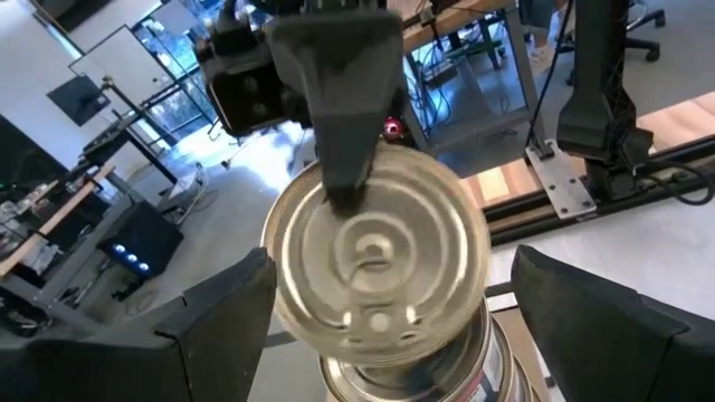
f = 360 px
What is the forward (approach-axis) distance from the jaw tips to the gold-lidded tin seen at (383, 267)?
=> Roughly 0.026 m.
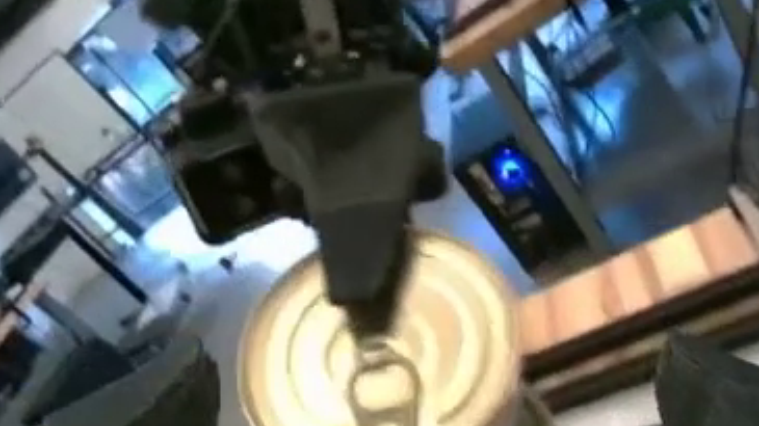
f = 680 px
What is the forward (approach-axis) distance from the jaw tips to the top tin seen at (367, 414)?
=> Roughly 0.060 m.
